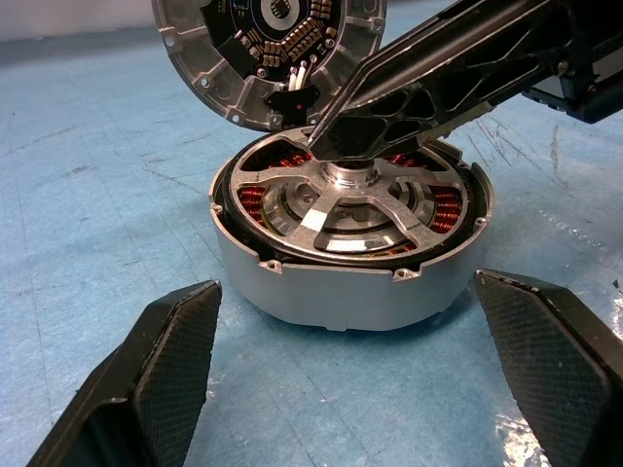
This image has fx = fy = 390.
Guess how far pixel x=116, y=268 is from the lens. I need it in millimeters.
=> I'd estimate 150 millimeters.
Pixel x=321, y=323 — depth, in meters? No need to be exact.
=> Estimated at 0.11 meters.
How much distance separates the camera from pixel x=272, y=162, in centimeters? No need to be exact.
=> It's 14 centimeters away.
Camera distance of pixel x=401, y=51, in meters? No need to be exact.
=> Pixel x=401, y=51 sits about 0.09 meters away.
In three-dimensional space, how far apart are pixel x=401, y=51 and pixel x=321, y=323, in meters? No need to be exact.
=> Best guess: 0.08 meters.
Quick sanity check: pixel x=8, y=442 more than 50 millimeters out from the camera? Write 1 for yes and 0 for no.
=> 1
